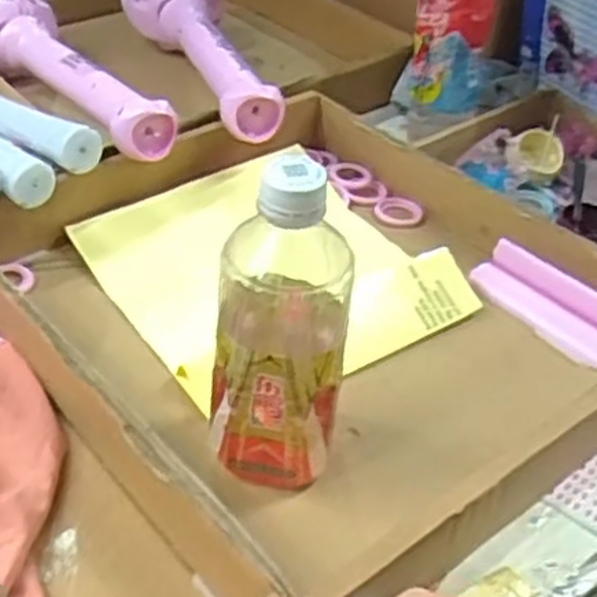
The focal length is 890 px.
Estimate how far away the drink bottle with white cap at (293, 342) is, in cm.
45.5
